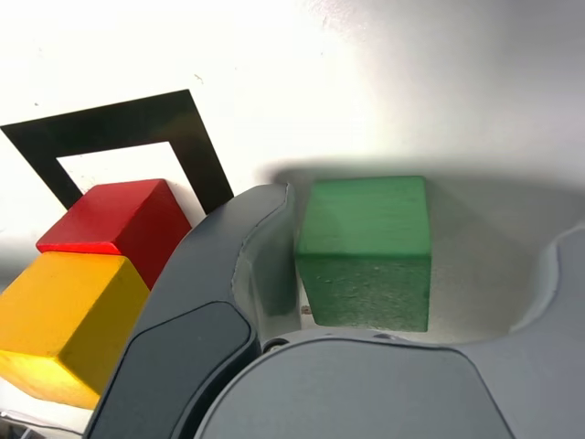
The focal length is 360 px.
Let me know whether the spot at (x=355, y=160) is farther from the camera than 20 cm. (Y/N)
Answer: N.
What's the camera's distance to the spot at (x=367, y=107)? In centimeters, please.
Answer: 11.4
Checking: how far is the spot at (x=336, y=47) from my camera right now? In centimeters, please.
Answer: 10.4
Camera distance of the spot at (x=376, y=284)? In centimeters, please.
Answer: 11.0
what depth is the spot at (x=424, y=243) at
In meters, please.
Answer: 0.102
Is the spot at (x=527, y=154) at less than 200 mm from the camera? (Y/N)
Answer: Y.
